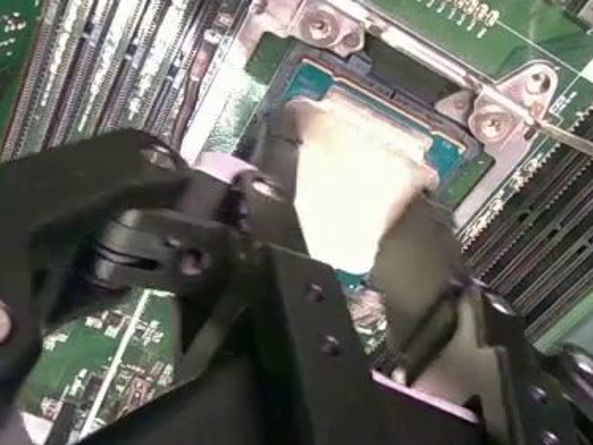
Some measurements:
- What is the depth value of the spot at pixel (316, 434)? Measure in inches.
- 2.5 in
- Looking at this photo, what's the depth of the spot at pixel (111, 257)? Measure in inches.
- 3.8 in
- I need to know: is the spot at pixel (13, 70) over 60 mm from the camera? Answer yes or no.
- yes
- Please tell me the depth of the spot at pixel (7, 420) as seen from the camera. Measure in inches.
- 2.5 in
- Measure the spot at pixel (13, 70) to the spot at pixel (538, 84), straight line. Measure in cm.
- 11.9 cm
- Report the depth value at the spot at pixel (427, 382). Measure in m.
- 0.120 m
